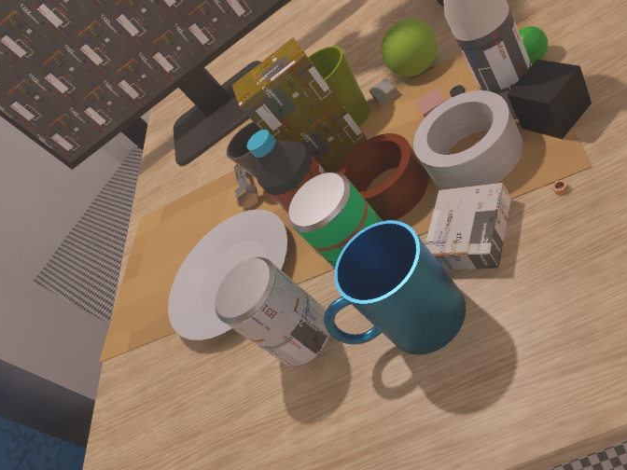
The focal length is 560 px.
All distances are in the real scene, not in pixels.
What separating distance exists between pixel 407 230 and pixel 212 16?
634mm

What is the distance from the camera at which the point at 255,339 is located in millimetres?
552

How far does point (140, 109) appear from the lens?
1.017m

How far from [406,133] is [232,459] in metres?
0.436

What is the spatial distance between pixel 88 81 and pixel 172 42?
15.7 centimetres

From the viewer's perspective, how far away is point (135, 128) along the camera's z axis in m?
2.206

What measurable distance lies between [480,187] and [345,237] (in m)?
0.146

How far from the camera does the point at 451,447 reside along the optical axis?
0.451 m

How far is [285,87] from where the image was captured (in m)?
0.635

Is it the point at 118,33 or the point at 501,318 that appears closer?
the point at 501,318

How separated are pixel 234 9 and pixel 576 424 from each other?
0.815 metres

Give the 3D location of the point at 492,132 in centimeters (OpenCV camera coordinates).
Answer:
(18.3, -10.5, 55.8)

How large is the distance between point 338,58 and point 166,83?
0.375 m

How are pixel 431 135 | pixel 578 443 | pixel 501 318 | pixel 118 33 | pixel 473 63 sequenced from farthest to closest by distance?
1. pixel 118 33
2. pixel 431 135
3. pixel 473 63
4. pixel 501 318
5. pixel 578 443

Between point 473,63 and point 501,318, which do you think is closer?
point 501,318

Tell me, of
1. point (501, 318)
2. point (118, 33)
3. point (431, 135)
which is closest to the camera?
point (501, 318)

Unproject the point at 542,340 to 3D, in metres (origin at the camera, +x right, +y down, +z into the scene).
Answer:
(0.193, 0.089, 0.457)

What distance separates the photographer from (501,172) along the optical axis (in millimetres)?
573

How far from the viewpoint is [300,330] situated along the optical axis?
1.829ft

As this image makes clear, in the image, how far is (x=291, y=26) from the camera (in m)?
1.111

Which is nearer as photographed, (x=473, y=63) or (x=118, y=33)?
(x=473, y=63)

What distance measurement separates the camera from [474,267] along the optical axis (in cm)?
53.1

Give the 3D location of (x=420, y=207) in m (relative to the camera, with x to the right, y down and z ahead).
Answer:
(0.121, -0.031, 0.624)
